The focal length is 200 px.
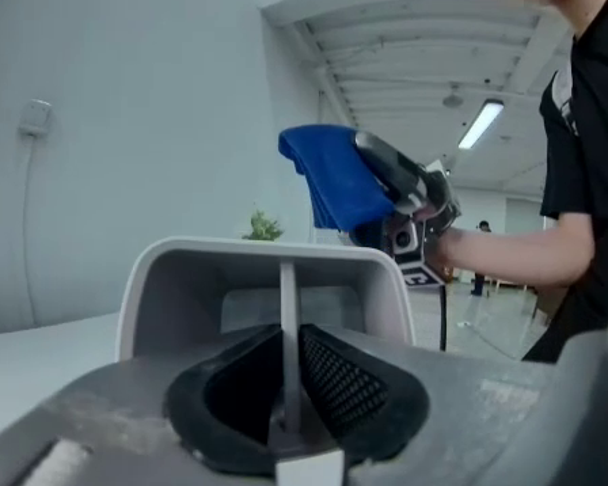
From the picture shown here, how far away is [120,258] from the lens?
20.66 inches

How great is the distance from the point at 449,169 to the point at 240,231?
4149 mm

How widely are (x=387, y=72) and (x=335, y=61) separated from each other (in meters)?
0.513

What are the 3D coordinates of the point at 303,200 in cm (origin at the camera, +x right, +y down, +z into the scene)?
(-0.3, -36.9, 174.4)

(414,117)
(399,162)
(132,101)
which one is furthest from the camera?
(414,117)

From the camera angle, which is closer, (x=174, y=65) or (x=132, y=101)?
(x=132, y=101)

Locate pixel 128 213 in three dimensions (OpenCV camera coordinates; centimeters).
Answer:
(-57.0, -8.4, 52.7)

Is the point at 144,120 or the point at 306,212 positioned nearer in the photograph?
the point at 144,120

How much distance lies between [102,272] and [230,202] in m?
0.625

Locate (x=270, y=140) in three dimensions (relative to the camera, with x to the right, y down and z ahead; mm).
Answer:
(-200, -635, 1162)

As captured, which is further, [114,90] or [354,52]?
[354,52]

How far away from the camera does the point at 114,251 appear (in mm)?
505

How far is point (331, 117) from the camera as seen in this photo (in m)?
2.091

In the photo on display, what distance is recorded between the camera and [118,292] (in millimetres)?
531

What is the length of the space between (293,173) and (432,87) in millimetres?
1734

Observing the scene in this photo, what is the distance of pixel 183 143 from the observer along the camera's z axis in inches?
25.86

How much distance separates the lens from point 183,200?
28.21 inches

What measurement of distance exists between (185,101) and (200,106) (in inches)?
2.95

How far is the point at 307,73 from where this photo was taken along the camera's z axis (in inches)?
56.33

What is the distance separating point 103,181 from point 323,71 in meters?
1.799

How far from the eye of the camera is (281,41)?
1026 millimetres

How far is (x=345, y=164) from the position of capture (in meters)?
0.168

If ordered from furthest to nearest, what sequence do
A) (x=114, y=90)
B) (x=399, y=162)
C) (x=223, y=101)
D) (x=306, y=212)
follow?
(x=306, y=212), (x=223, y=101), (x=114, y=90), (x=399, y=162)
